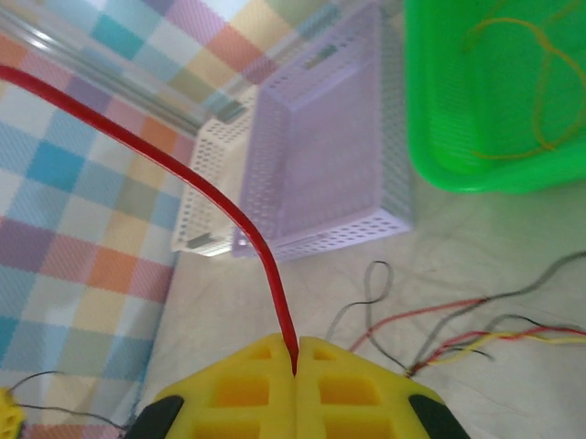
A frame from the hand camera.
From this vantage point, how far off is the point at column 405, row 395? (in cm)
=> Roughly 6.3 cm
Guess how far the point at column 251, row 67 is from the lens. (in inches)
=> Roughly 29.7 in
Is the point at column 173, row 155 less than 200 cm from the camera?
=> Yes
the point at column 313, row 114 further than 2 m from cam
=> No
